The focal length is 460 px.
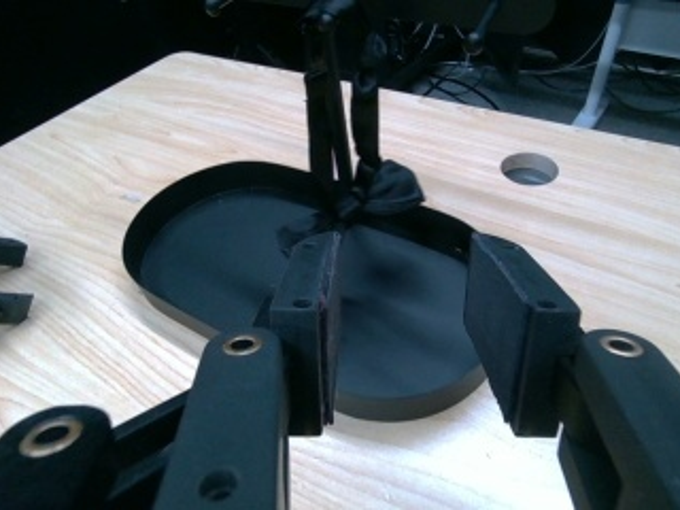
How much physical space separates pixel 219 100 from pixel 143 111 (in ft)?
0.303

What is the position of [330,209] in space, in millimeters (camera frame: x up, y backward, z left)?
(29, -299, 6)

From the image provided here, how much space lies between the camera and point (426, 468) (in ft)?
0.791

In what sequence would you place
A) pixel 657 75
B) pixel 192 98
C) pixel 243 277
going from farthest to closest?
1. pixel 657 75
2. pixel 192 98
3. pixel 243 277

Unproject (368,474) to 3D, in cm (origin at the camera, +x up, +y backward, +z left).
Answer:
(-11.6, -24.3, -1.6)

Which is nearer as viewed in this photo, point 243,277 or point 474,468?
point 474,468

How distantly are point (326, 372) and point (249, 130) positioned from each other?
464 millimetres

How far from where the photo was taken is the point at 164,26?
1.277 metres

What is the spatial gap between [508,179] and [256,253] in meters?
0.224

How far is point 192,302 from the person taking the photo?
0.342m

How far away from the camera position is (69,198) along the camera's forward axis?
45.9 centimetres

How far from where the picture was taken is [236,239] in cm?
38.3

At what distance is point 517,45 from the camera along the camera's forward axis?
1499 mm

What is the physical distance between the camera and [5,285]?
384 millimetres

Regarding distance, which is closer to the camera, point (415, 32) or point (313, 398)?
point (313, 398)

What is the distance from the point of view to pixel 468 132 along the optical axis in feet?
1.486

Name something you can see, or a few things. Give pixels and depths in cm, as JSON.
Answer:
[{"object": "stand", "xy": [328, 117], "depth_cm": 26.0}, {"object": "black tray", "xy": [173, 200], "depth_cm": 40.6}]

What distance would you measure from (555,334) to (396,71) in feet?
5.608
